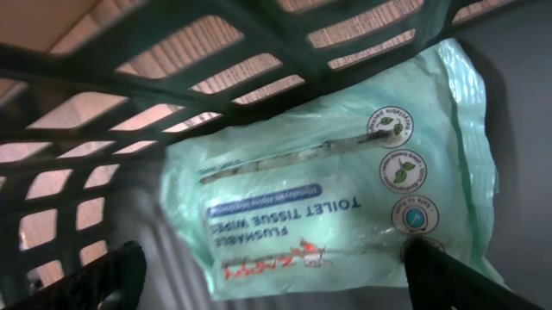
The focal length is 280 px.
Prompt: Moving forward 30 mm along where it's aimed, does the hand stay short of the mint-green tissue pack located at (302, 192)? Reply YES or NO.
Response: NO

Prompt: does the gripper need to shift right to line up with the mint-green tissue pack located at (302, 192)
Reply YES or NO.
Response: YES

